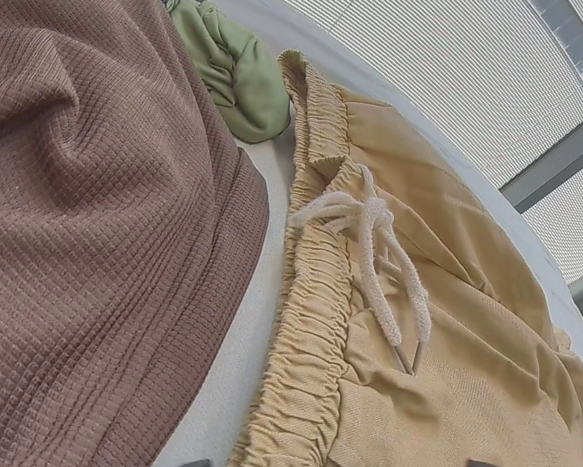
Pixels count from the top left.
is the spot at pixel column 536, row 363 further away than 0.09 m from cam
yes
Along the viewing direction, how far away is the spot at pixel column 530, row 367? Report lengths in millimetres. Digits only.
195
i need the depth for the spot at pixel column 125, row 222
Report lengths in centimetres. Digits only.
9.3
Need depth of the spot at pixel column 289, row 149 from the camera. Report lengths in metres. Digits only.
0.228
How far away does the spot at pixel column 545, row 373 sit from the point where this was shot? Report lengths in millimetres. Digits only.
209
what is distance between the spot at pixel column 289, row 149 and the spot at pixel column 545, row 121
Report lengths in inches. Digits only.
56.6
